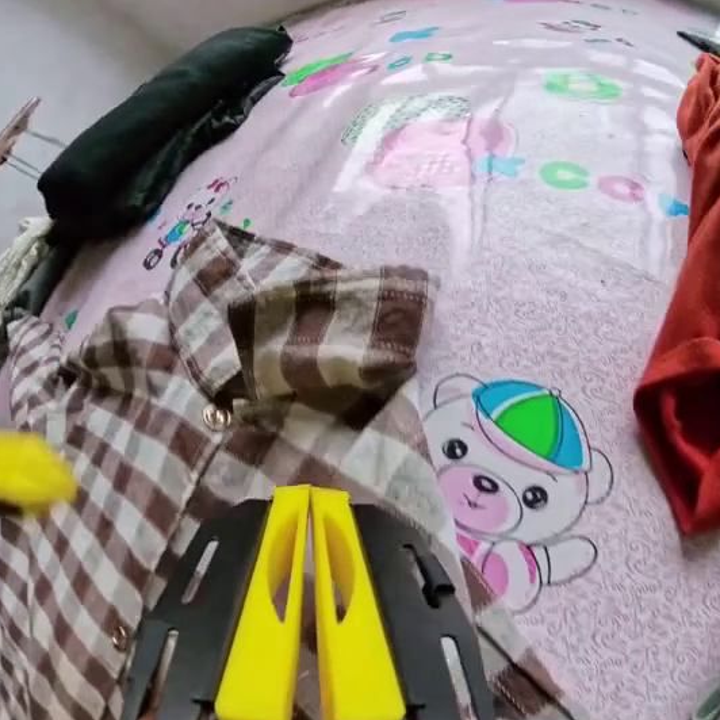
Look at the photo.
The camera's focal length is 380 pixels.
Determine whether the spot at pixel (590,374) is located at a distance greater than 400 millimetres from the camera. nope
Distance of the spot at pixel (548,616) from the lens? Answer in millimetres. 141
Between the spot at pixel (69,218) and the spot at pixel (299,267), which is further from where the shot was taken? spot at pixel (69,218)
what depth is the spot at pixel (73,260) at
Answer in millimetres. 733
depth of the spot at pixel (221,169)
Answer in millimetres. 541
